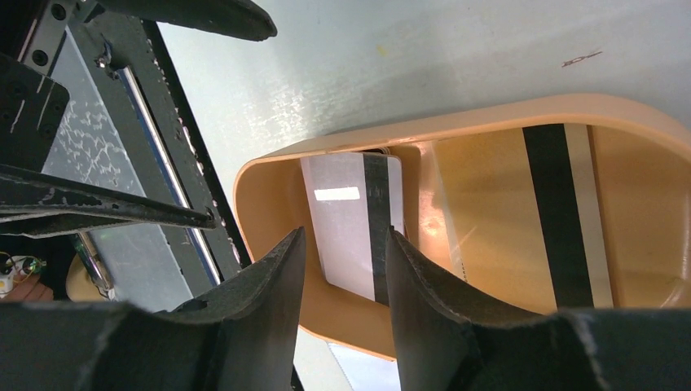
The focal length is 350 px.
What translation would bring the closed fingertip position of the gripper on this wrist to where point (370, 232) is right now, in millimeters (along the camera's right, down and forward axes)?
(12, 2, 27)

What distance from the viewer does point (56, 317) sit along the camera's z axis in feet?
0.11

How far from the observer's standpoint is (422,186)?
0.518ft

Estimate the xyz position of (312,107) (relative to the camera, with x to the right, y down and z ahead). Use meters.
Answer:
(-0.019, -0.047, 0.186)

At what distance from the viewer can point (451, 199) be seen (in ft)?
0.50

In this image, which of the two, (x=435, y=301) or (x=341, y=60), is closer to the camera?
(x=435, y=301)

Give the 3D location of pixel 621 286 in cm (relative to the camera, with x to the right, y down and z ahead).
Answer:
(9.8, 3.3, 12.5)

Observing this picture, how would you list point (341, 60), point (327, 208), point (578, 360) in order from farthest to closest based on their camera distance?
point (327, 208), point (341, 60), point (578, 360)

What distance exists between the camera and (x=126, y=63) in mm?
281

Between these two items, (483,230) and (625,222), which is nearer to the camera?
(625,222)

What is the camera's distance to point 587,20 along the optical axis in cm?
10.7

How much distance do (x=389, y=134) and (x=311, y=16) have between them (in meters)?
0.08

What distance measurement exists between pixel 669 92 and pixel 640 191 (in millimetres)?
30

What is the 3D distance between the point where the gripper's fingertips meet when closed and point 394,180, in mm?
33

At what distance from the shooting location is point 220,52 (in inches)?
8.37

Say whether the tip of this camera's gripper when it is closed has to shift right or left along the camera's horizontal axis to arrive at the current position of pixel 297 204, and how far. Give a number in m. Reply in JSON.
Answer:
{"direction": "left", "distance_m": 0.029}

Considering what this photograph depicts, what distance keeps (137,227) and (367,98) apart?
0.36 metres

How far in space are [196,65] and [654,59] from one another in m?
0.23

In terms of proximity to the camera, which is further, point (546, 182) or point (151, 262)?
point (151, 262)

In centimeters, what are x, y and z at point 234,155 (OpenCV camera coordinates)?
(-8.0, -2.8, 24.6)

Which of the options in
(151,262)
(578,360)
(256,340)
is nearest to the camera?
(578,360)

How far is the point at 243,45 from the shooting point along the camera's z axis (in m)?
0.20

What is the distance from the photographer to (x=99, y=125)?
355mm

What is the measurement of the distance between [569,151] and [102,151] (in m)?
0.43

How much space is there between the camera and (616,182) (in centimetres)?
11.4

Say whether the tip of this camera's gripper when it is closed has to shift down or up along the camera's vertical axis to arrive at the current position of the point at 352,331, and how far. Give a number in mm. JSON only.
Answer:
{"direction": "down", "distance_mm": 56}

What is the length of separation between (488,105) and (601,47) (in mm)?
38
